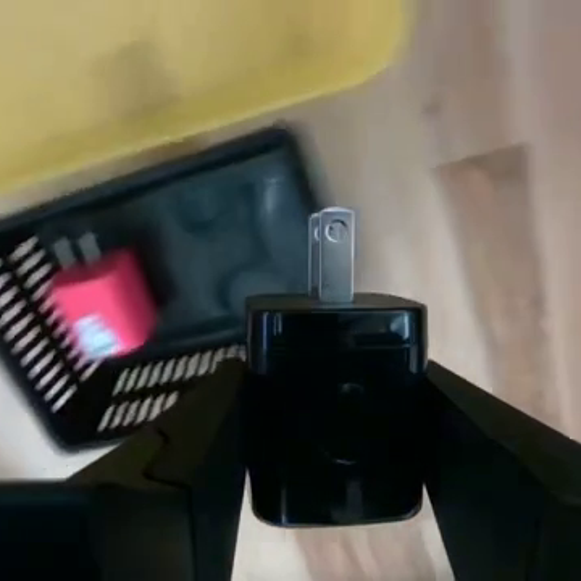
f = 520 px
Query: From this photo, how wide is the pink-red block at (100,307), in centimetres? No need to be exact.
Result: 4 cm or so.
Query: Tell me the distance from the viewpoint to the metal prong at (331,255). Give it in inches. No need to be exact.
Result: It's 4 in away.
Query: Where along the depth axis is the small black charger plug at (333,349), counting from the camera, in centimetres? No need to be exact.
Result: That's 9 cm.
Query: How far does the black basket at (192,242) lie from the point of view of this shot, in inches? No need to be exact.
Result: Close to 10 in.
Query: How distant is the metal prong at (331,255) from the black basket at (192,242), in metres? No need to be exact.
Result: About 0.16 m apart.
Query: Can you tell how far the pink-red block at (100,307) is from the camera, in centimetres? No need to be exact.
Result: About 23 cm.
